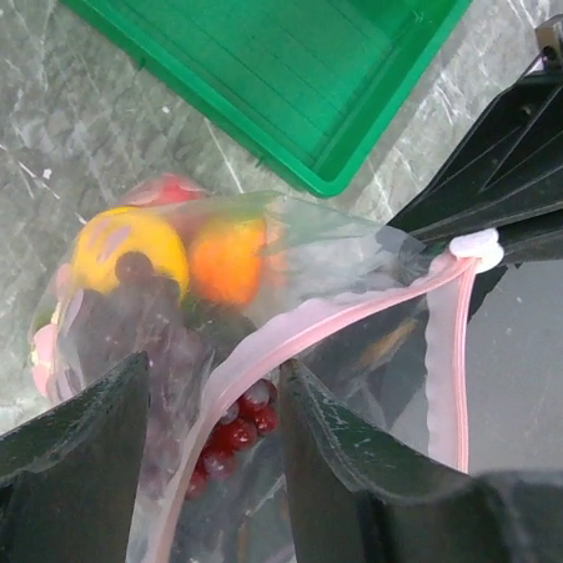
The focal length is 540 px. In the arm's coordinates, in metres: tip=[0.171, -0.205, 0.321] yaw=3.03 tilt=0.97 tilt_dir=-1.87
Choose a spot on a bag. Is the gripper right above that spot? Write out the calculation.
Bag: pixel (337, 286)
Going straight down, the gripper lands at: (132, 342)
Offset right in the image ≈ 0.045 m
Offset up in the image ≈ 0.024 m
Image right, in the arm's axes = (cos(yaw), sin(yaw)) = (cos(3.03), sin(3.03)) = (-0.994, 0.111)
Image up, in the arm's axes = (-sin(yaw), cos(yaw)) = (-0.111, -0.994)
Move = offset right × image right + offset up × image up = 0.045 × (-0.994, 0.111) + 0.024 × (-0.111, -0.994) = (-0.047, -0.019) m
New position = tip + move = (0.171, -0.205) + (-0.047, -0.019) = (0.124, -0.224) m
Distance to move = √((-0.047)² + (-0.019)²) = 0.051 m
Lined up (within 0.02 m)? 0.051 ≥ 0.02, so no
